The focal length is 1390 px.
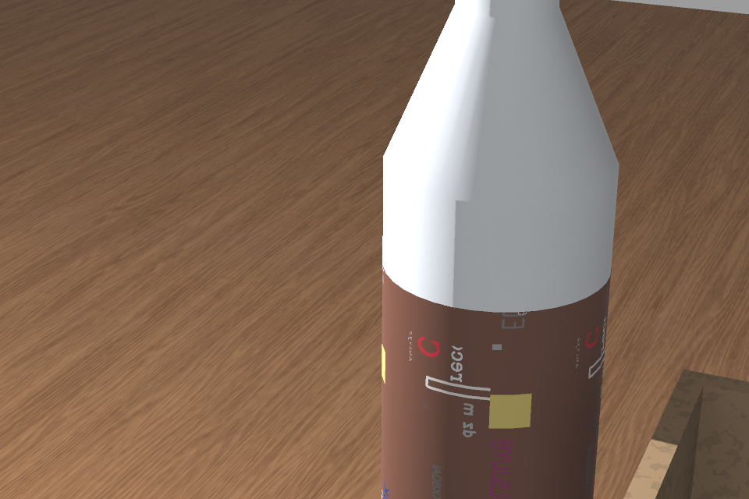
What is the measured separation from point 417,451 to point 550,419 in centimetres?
4.6

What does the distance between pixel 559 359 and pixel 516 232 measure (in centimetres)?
4.9

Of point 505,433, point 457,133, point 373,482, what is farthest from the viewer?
point 373,482

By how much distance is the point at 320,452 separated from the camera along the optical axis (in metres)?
2.18

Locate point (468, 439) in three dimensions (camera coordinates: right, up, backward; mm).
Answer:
(30, -61, -448)

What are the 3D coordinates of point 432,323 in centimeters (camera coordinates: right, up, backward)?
(1.8, -2.4, -43.8)

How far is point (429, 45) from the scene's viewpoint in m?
4.36

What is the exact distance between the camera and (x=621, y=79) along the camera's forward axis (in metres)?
4.03

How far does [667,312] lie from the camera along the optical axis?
2.64m

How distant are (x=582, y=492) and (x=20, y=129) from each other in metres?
3.31

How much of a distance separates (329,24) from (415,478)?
4.21 m

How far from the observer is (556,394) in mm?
446

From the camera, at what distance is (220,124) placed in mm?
3646

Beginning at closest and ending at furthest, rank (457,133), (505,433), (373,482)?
1. (457,133)
2. (505,433)
3. (373,482)

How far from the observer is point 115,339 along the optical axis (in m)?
2.53

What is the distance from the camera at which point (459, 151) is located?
16.43 inches

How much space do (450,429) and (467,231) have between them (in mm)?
70

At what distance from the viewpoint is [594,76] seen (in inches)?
159.84

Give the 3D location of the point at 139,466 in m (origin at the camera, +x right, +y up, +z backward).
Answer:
(-0.363, -0.335, -2.139)

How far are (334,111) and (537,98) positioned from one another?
3.35 meters

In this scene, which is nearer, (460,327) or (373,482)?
(460,327)

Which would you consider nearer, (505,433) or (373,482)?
(505,433)
